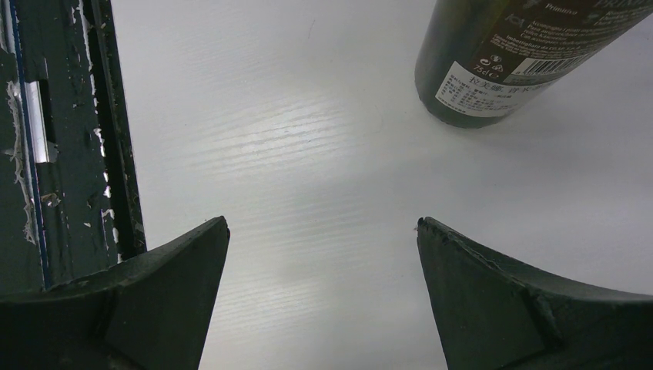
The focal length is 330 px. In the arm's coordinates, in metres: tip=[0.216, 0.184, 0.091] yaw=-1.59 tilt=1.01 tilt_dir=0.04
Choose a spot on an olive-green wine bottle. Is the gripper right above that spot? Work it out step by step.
Olive-green wine bottle: at (504, 45)
Where the gripper would land: (333, 224)
Error right in the picture ~ 0.073 m
Error up in the picture ~ 0.066 m
Picture right, in the arm's axes = (cos(yaw), sin(yaw)) = (cos(-1.59), sin(-1.59)) = (-0.019, -1.000)
Picture up, in the arm's axes = (-sin(yaw), cos(yaw)) = (1.000, -0.019)
Move = error right * picture right + error up * picture up = 0.073 * (-0.019, -1.000) + 0.066 * (1.000, -0.019) = (0.065, -0.074) m
New position = tip + move = (0.216, 0.184) + (0.065, -0.074) = (0.281, 0.110) m
Length of the move = sqrt(0.065**2 + (-0.074)**2) = 0.098 m
Lined up (within 0.02 m)? 0.098 >= 0.02, so no
